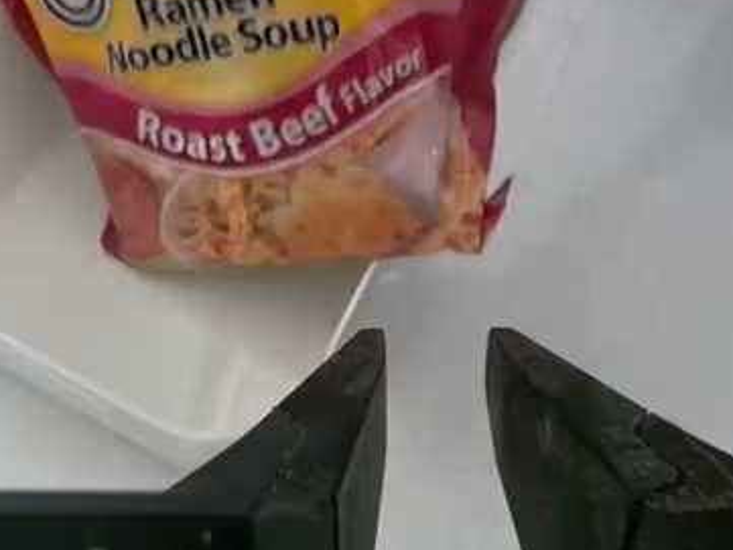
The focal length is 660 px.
The red Maruchan noodle packet seen at 283,82 lies at a distance from the point at 96,3 of about 2 inches.
The point at 214,390 sits 8 inches from the camera.
In this image, the depth of the red Maruchan noodle packet seen at 283,82 is roughly 7 inches.
The distance of the point at 96,228 from the point at 220,307 is about 2 inches.
The distance from the camera to the point at 96,228 is 9 inches.
As for the point at 96,3 and the point at 220,307, the farther away is the point at 220,307.
